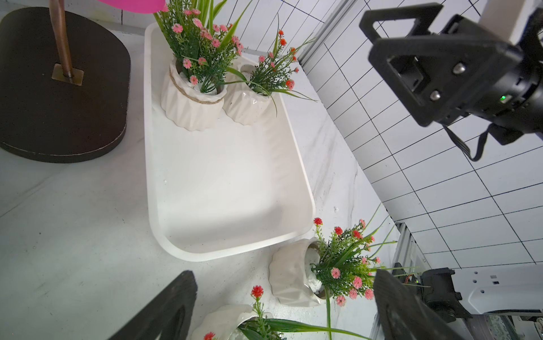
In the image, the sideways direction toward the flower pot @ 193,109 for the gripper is left.
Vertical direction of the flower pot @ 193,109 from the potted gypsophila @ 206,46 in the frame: down
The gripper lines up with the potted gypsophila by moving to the left.
